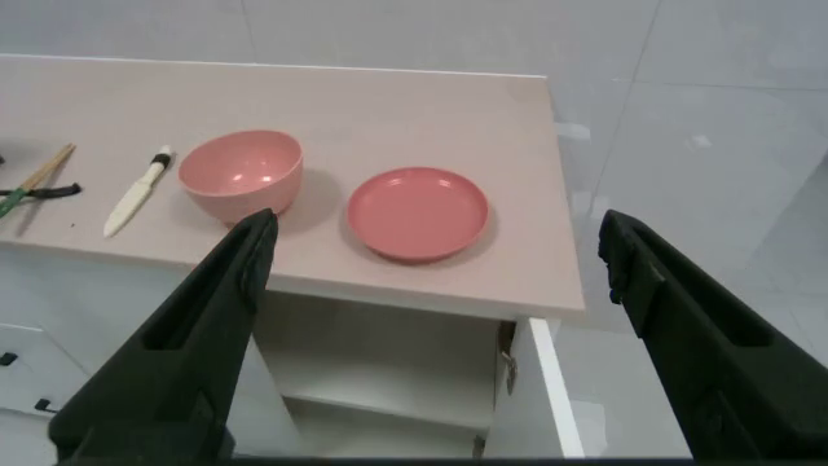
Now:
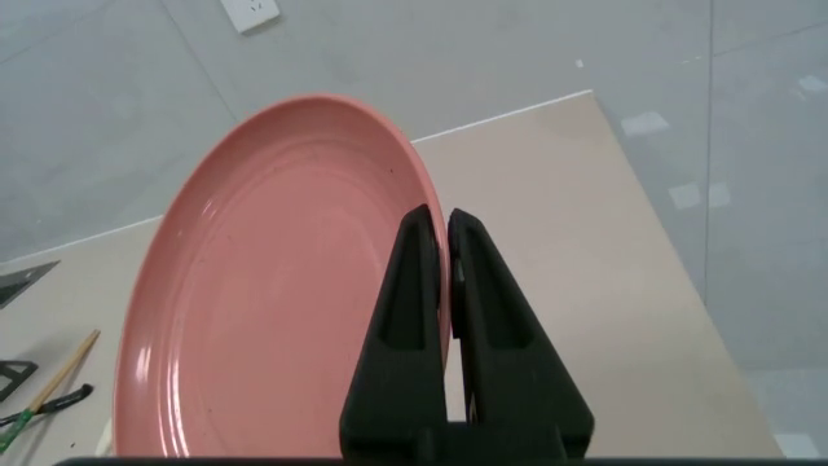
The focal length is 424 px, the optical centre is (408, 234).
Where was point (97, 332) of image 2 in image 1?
[72, 146]
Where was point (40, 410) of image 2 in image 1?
[31, 194]
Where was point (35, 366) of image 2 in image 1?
[3, 161]
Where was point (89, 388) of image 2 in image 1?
[79, 188]
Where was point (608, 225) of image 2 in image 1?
[529, 172]
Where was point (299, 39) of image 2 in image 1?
out of view
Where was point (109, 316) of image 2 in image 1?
[82, 136]
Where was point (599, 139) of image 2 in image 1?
[540, 114]
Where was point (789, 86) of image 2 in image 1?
[672, 122]
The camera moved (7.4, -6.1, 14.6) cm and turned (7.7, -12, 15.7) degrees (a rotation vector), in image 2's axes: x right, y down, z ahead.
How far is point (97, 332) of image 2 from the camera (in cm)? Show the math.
Same point in image 1: (72, 146)
Lens distortion: small
Corrected for the turn = (72, 146) rotated by (-7.7, 12, -15.7) degrees = (196, 281)
Parallax in x = 196 - 97 = 99 px
Pixels from centre = 196 - 408 = -212 px
Depth = (focal length × move right - pixels from centre × move ahead) / parallax = (424 × 7.4 - (-212) × 14.6) / 99 = (3137.6 - (-3095.2)) / 99 = 6232.8 / 99 = 63.0 cm
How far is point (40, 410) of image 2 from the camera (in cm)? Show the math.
Same point in image 1: (31, 194)
Lens distortion: small
Corrected for the turn = (31, 194) rotated by (-7.7, 12, -15.7) degrees = (173, 331)
Parallax in x = 173 - 40 = 133 px
Pixels from centre = 173 - 408 = -235 px
Depth = (focal length × move right - pixels from centre × move ahead) / parallax = (424 × 7.4 - (-235) × 14.6) / 133 = (3137.6 - (-3431)) / 133 = 6568.6 / 133 = 49.4 cm
